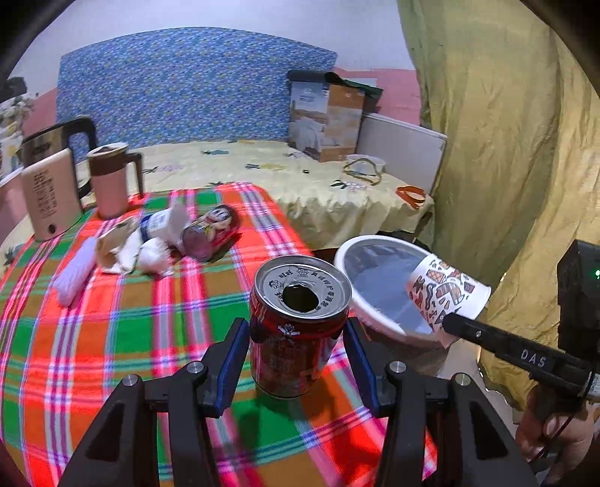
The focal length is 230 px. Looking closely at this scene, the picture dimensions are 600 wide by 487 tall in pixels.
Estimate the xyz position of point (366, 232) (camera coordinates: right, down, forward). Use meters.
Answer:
(0.274, -0.119, 0.887)

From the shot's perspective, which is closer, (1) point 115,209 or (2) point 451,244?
(1) point 115,209

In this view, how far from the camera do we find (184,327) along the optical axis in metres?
0.202

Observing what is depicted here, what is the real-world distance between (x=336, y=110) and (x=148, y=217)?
124.3cm

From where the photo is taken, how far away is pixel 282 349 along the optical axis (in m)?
0.104

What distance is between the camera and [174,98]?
3.205 ft

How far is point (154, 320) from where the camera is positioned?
19.8 cm

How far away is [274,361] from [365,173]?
1254 mm

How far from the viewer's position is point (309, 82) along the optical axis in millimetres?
1062

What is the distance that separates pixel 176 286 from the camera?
0.242 metres

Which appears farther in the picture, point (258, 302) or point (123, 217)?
point (123, 217)

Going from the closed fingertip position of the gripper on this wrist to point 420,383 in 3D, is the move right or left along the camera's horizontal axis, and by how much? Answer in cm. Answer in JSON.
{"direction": "right", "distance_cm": 4.2}

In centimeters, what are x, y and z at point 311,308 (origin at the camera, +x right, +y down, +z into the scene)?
(0.7, 2.2, 10.9)

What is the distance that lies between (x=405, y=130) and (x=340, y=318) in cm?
136.0

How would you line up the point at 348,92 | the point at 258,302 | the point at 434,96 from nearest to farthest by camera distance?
the point at 258,302 < the point at 434,96 < the point at 348,92

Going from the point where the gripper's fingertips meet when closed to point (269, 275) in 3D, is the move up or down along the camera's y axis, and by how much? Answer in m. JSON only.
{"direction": "up", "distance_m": 0.029}

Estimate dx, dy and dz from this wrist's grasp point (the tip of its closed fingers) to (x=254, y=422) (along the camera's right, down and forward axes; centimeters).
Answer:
(-3.3, 8.8, 1.4)

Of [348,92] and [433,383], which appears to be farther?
[348,92]

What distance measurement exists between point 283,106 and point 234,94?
35.6cm

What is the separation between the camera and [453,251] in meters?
0.912

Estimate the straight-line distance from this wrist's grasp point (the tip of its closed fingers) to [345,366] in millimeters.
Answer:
104

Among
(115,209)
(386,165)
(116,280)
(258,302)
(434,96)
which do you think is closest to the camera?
(258,302)

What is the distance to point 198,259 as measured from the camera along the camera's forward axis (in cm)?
28.3

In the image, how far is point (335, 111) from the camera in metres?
1.106

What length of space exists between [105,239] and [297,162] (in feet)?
3.563

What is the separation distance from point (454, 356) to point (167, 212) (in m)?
1.122

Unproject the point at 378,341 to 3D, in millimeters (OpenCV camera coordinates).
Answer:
(99, 96, 260)
